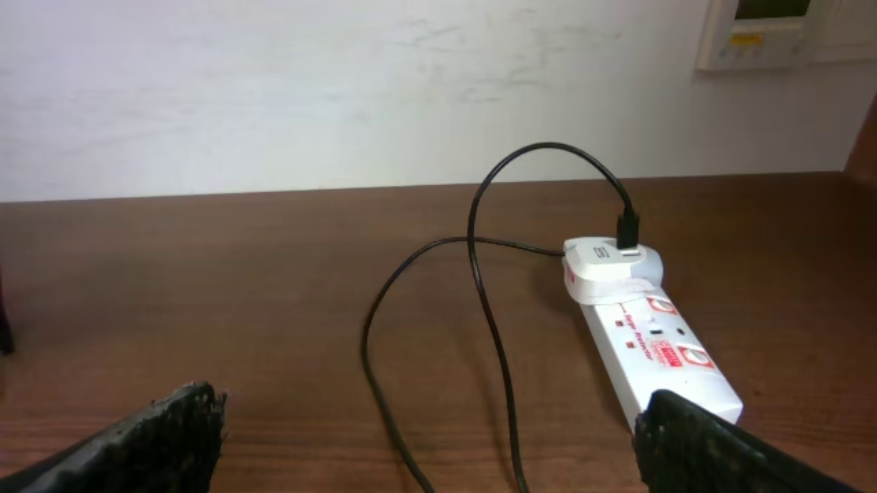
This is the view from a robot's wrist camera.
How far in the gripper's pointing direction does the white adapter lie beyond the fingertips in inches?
6.6 in
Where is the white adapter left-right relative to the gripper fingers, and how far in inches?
right by 5.7 in
